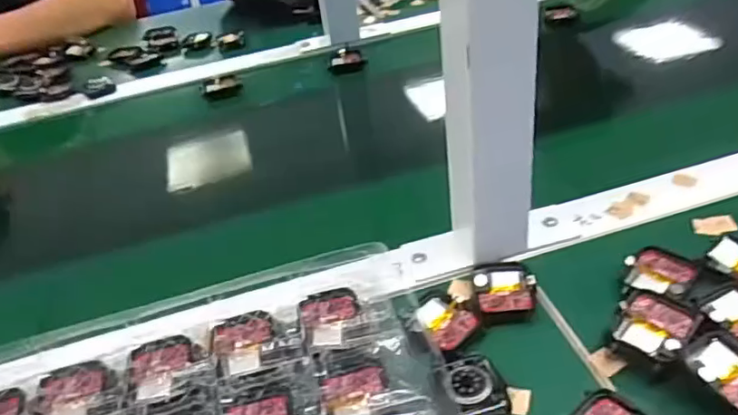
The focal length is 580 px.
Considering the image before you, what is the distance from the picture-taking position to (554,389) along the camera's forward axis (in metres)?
0.313

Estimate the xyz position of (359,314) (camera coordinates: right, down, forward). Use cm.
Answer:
(-0.6, 6.4, 34.9)

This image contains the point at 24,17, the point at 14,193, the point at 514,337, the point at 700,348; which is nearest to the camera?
the point at 700,348

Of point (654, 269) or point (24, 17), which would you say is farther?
point (24, 17)

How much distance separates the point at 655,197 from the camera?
42.6cm

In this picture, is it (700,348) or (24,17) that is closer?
(700,348)

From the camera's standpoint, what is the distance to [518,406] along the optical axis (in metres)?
0.305

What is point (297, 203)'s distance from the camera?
767 mm

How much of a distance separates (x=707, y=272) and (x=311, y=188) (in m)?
0.507

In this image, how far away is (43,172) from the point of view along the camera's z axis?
3.691 feet

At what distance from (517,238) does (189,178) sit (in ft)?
1.438

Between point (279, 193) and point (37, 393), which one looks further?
point (279, 193)

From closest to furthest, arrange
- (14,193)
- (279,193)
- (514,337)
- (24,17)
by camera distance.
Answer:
(514,337) → (279,193) → (24,17) → (14,193)

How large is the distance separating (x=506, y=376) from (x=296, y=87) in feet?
1.512

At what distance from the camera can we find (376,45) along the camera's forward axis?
2.423ft

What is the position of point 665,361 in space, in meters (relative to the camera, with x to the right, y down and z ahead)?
(0.153, 0.080, 0.301)

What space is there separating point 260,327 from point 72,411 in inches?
4.28

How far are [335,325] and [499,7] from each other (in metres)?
0.197

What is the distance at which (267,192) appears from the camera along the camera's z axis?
0.749 metres

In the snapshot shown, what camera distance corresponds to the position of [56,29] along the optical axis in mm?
886

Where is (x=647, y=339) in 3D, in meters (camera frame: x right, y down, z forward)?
(0.151, 0.071, 0.314)

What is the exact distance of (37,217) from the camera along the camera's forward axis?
112.8 cm

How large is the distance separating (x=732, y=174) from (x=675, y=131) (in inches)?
62.26
